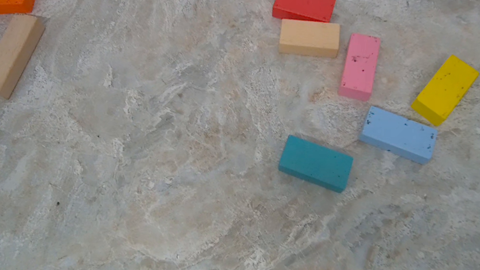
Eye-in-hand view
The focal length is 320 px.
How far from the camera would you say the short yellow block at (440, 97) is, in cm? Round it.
Approximately 30 centimeters.
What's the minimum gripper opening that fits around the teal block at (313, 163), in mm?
Something like 32 millimeters.
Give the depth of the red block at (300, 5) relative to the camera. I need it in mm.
Approximately 340 millimeters.
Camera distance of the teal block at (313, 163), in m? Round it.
I'd say 0.28 meters.
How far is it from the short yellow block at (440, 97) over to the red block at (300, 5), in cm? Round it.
~16 centimeters
